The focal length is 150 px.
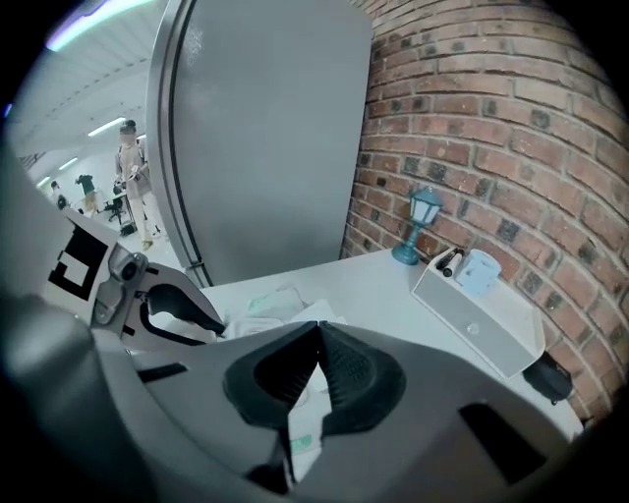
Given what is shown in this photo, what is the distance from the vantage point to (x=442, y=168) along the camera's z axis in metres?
0.258

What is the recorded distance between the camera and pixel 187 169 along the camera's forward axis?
240 mm

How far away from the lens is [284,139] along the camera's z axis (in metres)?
0.306

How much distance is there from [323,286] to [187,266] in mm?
379

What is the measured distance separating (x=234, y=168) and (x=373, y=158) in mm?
420

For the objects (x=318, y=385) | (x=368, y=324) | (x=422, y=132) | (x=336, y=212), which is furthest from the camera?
(x=336, y=212)

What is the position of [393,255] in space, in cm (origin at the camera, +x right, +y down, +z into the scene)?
(20.0, 1.5, 36.4)

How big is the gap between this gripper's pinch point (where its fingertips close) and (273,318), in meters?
0.077

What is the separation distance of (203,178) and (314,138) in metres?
0.288

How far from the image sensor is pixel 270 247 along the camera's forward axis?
446 mm

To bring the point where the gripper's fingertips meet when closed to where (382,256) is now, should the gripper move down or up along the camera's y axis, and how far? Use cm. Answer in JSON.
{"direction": "up", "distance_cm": 3.6}

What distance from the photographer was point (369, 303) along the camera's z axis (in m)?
0.238

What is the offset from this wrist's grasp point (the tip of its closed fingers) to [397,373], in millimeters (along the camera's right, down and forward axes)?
(35, -9, -67)

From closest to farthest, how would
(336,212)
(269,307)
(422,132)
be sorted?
(269,307)
(422,132)
(336,212)

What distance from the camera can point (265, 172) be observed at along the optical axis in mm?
329

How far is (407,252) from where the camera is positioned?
34.1 cm

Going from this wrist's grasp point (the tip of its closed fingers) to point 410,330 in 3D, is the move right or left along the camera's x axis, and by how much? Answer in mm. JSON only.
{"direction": "right", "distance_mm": 151}

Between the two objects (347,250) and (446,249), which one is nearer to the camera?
(446,249)

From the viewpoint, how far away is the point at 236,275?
0.438 metres

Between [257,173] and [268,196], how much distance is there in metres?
0.066

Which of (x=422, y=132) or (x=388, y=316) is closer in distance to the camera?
(x=388, y=316)

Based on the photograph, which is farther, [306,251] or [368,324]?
[306,251]

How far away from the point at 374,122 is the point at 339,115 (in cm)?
15.2

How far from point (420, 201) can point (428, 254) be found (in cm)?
15.4

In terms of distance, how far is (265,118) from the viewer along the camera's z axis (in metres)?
0.260

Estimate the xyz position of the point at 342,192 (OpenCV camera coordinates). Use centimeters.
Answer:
(8.2, -18.8, 45.9)

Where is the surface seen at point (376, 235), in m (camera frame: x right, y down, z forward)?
(0.208, -0.052, 0.496)
